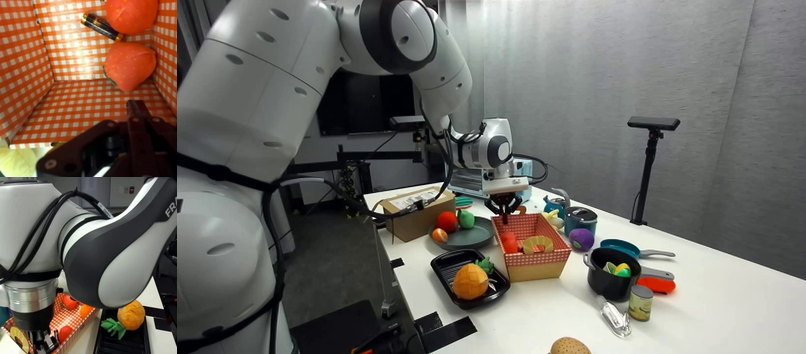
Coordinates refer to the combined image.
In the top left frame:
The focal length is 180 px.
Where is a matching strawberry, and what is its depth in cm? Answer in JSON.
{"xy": [132, 15], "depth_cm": 17.7}
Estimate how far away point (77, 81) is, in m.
0.254
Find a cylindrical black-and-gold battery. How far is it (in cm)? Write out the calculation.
Pixel: (101, 26)
Edge pixels: (82, 16), (123, 37)
Size in the image = sqrt((123 - 82)**2 + (37 - 16)**2) = 46 px
Physical size ~ 5.2 cm
Depth = focal length * physical size / size in the image = 180 * 5.2 / 46 = 20.3 cm
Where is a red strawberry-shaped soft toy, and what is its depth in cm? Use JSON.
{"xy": [129, 64], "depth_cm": 19.1}
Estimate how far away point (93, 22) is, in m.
0.203
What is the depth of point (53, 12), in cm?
21.7
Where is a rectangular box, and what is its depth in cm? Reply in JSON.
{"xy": [2, 56], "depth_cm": 17.3}
